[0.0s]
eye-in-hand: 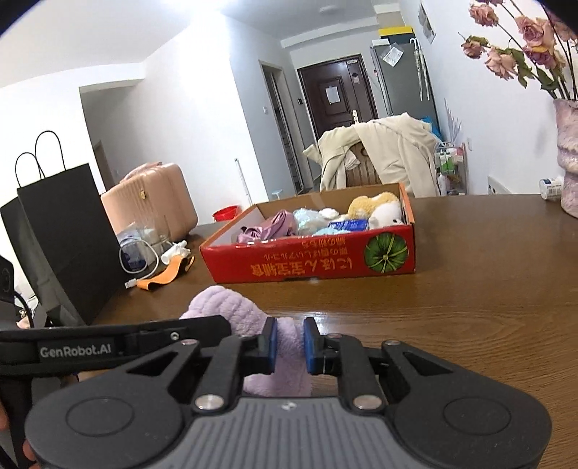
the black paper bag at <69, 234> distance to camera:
43.3 cm
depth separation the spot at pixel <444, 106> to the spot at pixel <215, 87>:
63.1 cm
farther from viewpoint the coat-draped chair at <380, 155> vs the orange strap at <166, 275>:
the coat-draped chair
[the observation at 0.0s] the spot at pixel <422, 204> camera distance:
54.3 cm
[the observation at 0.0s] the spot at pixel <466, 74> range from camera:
99.5 cm
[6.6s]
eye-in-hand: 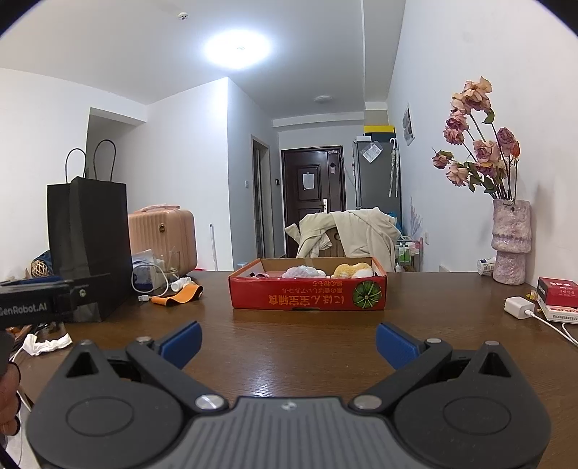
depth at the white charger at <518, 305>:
37.5 cm
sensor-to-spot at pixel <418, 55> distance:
129.7 cm
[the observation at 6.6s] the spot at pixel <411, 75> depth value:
164.0 cm
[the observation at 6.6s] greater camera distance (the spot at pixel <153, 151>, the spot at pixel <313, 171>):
the spot at pixel <313, 171>
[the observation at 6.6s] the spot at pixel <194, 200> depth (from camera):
311.8 cm
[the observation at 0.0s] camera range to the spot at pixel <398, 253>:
32.2 cm
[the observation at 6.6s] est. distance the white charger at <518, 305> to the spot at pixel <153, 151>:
394.4 cm
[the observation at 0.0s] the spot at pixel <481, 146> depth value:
112.7 cm
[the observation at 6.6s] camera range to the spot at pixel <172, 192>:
317.2 cm
